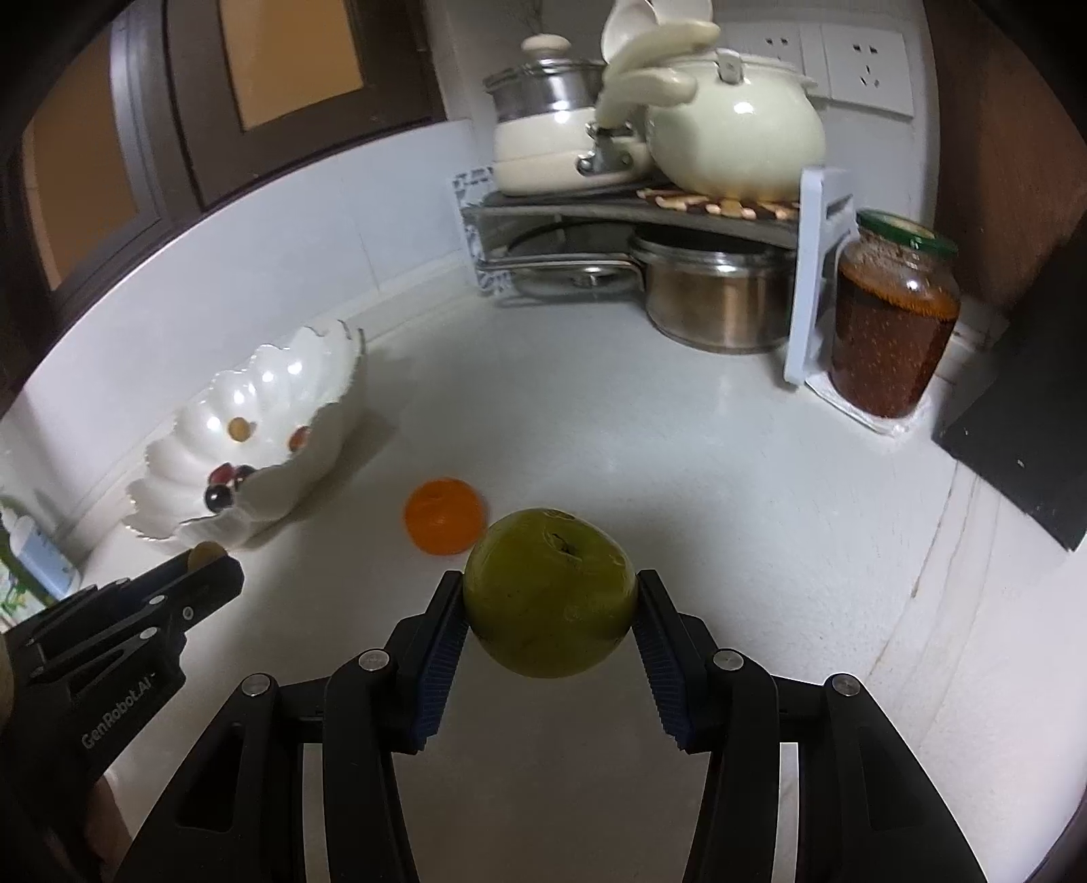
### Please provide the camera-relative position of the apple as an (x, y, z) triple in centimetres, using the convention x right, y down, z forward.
(0.0, 2.8, 9.4)

